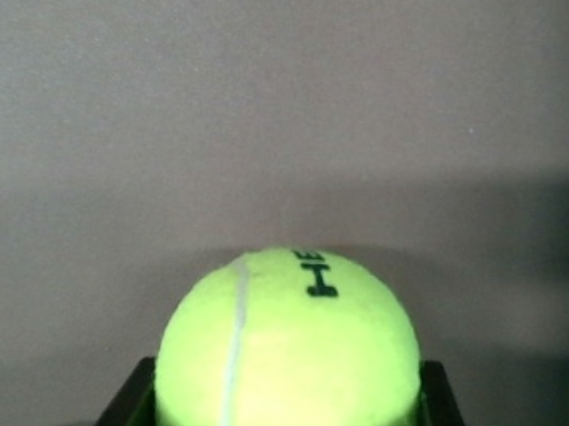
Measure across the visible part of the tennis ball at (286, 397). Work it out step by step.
Physical span: about 5.5 cm
Edges: (157, 397), (417, 397)
Apparent span = 417 - 157 = 260 px
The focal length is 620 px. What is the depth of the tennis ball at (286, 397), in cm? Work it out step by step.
Depth = focal length * physical span / apparent span = 620 * 5.5 / 260 = 13.1 cm
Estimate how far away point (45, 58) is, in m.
0.173
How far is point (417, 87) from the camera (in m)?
0.176
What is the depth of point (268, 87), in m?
0.175
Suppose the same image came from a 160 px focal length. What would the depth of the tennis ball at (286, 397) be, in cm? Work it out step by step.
Depth = focal length * physical span / apparent span = 160 * 5.5 / 260 = 3.4 cm
